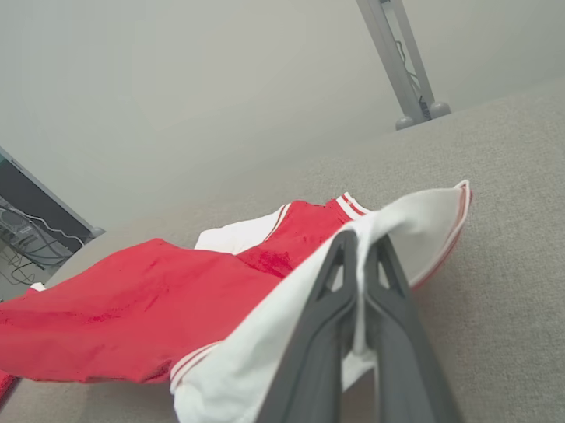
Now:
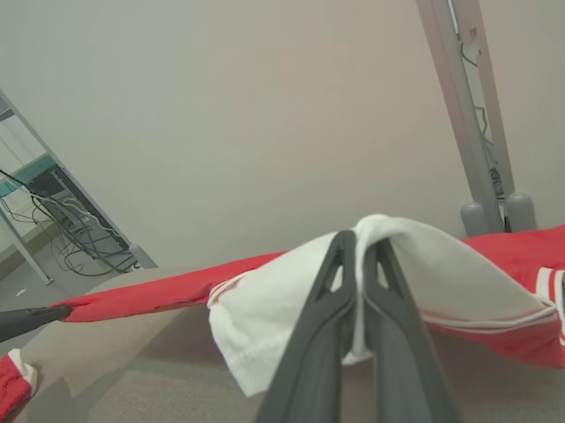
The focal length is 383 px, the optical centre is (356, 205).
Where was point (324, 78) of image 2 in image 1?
[266, 29]
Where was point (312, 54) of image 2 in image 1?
[253, 8]
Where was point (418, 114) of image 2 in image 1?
[349, 51]
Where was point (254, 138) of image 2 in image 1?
[209, 95]
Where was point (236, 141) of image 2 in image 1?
[192, 101]
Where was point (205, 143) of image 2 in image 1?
[162, 108]
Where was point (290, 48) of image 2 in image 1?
[233, 6]
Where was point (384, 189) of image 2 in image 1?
[331, 123]
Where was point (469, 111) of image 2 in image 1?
[390, 42]
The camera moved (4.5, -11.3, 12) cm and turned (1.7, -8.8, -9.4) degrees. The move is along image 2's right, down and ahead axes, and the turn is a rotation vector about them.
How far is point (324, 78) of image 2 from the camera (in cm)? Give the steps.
Same point in image 1: (266, 29)
Lens distortion: small
Corrected for the turn = (266, 29) rotated by (-1.7, 8.8, 9.4) degrees = (355, 38)
Disparity in y = 38 - 78 = -40 px
Pixels from centre = 38 - 205 = -167 px
Depth = (focal length * move down - pixels from centre * move ahead) / disparity = (383 * (-11.3) - (-167) * 12) / (-40) = (-4327.9 - (-2004)) / (-40) = -2323.9 / (-40) = 58.1 cm
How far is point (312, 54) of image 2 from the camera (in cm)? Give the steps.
Same point in image 1: (253, 8)
Lens distortion: small
Corrected for the turn = (253, 8) rotated by (-1.7, 8.8, 9.4) degrees = (346, 17)
Disparity in y = 17 - 54 = -37 px
Pixels from centre = 17 - 205 = -188 px
Depth = (focal length * move down - pixels from centre * move ahead) / disparity = (383 * (-11.3) - (-188) * 12) / (-37) = (-4327.9 - (-2256)) / (-37) = -2071.9 / (-37) = 56.0 cm
